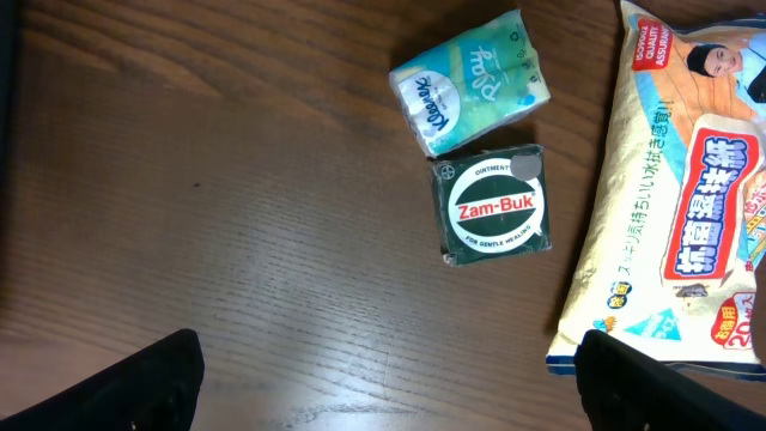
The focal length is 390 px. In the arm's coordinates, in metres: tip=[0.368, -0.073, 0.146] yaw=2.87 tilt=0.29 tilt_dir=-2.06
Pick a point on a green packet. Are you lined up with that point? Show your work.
Green packet: pixel (469, 85)
Where the gripper would land: (369, 226)
Error right in the picture ≈ 0.052 m
Error up in the picture ≈ 0.083 m
Picture right, in the arm's axes = (cos(yaw), sin(yaw)) = (cos(2.87), sin(2.87)) = (-0.963, 0.268)
Picture up, in the arm's axes = (-sin(yaw), cos(yaw)) = (-0.268, -0.963)
Move = error right * picture right + error up * picture up = 0.052 * (-0.963, 0.268) + 0.083 * (-0.268, -0.963) = (-0.072, -0.066) m
Target = tip + move = (0.368, -0.073) + (-0.072, -0.066) = (0.296, -0.139) m
Length of the move = sqrt((-0.072)^2 + (-0.066)^2) = 0.098 m
Lined up (within 0.02 m)? 0.098 >= 0.02, so no
